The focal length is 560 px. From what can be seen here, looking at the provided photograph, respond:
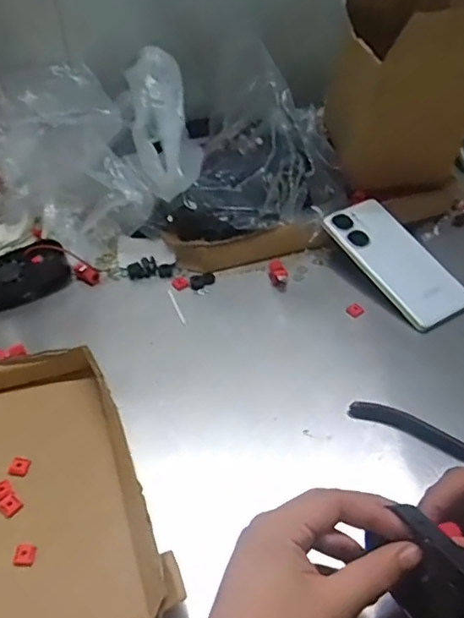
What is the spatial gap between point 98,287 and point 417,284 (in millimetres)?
323

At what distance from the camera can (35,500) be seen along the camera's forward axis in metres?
0.398

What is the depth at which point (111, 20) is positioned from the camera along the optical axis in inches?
41.95

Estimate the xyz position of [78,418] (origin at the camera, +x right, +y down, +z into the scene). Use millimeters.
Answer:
(-122, 87, 439)

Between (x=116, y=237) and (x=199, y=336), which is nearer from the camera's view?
(x=199, y=336)

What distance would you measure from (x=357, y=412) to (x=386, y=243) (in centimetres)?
20.7

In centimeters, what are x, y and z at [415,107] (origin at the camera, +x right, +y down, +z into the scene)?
(19.0, -20.7, 60.3)

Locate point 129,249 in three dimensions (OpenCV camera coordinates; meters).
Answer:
(-0.111, -0.063, 0.615)

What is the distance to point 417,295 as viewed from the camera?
1.832 ft

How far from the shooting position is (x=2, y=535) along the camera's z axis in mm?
380

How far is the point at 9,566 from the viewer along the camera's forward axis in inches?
14.40

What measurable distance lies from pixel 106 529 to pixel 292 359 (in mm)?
233

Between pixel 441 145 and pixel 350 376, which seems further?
pixel 441 145

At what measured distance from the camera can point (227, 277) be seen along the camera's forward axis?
59.2cm

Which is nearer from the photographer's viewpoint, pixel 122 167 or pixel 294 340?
pixel 294 340

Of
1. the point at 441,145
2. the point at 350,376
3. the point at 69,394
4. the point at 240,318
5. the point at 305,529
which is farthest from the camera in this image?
the point at 441,145

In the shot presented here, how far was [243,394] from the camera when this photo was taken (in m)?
0.488

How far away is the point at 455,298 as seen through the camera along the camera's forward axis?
1.834ft

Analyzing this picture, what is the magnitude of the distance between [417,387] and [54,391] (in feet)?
1.021

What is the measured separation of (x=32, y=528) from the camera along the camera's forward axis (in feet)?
1.258

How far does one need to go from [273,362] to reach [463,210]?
1.047ft

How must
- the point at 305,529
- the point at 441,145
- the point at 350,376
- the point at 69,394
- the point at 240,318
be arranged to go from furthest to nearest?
1. the point at 441,145
2. the point at 240,318
3. the point at 350,376
4. the point at 69,394
5. the point at 305,529

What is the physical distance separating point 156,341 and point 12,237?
0.216 meters
